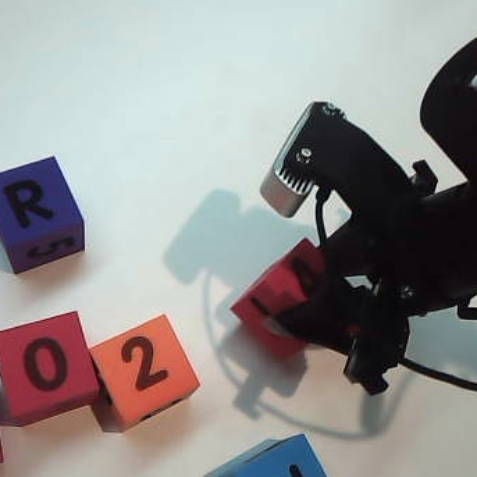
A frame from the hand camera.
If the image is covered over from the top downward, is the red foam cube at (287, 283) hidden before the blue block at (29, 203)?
No.
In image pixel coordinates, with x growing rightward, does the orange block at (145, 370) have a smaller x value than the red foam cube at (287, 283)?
Yes.
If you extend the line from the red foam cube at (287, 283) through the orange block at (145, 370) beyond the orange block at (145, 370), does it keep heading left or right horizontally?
Left.
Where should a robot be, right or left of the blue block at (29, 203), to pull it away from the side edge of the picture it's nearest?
Right.
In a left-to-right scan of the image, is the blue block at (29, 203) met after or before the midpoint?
Before.
